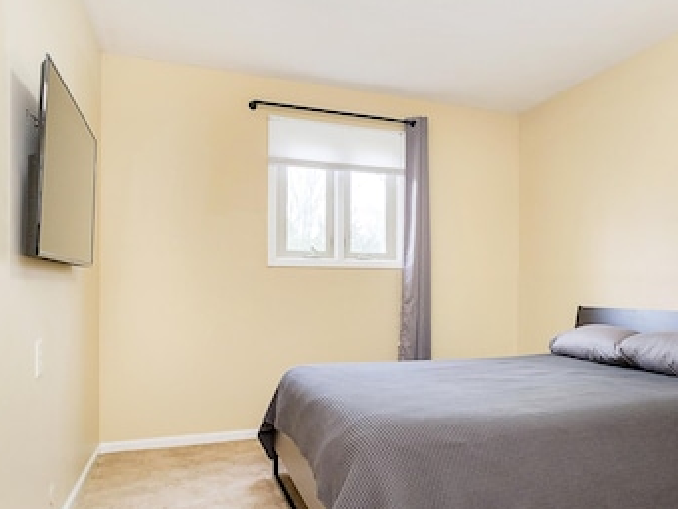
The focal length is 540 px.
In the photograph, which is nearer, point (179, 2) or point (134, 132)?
point (179, 2)

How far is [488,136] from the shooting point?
4.68m

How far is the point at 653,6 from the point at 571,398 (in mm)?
2233

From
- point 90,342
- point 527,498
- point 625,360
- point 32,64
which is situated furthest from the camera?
point 90,342

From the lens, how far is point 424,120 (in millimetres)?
4375

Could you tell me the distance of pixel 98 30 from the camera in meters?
3.66

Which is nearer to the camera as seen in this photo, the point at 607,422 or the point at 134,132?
the point at 607,422

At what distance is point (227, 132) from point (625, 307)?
10.0 feet

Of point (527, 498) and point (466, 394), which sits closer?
point (527, 498)

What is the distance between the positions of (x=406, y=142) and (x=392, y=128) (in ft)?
0.52

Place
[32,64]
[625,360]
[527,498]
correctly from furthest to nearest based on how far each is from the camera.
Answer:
[625,360] → [32,64] → [527,498]

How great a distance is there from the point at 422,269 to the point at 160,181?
200 centimetres

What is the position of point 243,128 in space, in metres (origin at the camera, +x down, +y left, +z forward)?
(-0.90, 0.65, 4.17)

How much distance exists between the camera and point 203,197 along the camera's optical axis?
4084 mm

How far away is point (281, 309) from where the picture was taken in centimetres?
418

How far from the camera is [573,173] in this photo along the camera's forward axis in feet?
13.0

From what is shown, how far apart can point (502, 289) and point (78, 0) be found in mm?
3524

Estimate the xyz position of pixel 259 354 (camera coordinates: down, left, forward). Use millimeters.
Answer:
(759, 557, 4116)

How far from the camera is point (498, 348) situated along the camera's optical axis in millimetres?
4573

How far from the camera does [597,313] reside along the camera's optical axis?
11.7 ft

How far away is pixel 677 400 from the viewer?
80.9 inches

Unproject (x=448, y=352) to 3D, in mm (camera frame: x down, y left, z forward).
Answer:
(839, -947, 4438)

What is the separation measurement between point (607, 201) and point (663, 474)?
7.01ft
